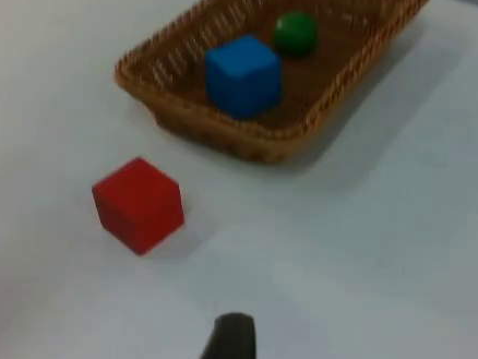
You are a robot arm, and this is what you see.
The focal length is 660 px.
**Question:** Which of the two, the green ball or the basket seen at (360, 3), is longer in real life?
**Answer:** The basket.

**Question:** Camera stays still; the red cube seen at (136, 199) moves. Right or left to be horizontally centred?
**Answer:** Right.

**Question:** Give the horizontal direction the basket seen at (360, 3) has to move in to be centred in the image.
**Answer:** Left.

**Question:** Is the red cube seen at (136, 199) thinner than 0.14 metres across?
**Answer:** Yes.

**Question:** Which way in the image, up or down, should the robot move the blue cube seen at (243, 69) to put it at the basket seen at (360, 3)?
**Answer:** Up.

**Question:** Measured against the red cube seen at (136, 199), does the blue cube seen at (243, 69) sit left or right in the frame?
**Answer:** Right.

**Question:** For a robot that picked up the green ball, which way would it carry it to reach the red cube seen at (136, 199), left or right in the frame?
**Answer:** Left.

